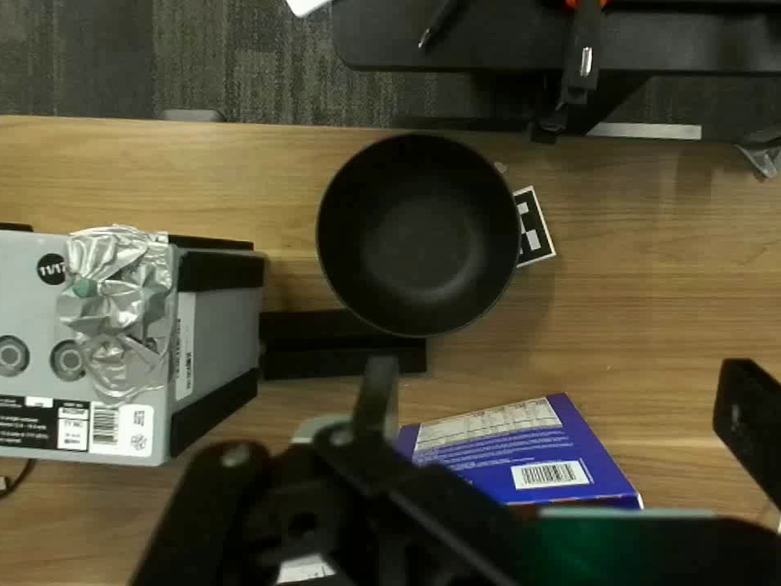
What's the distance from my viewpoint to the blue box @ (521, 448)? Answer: About 44.8 cm.
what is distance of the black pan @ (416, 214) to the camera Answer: That's 56.0 cm.
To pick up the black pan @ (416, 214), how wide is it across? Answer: Something like 17.2 cm.
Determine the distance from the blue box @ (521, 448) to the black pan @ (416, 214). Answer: Around 23.7 cm.
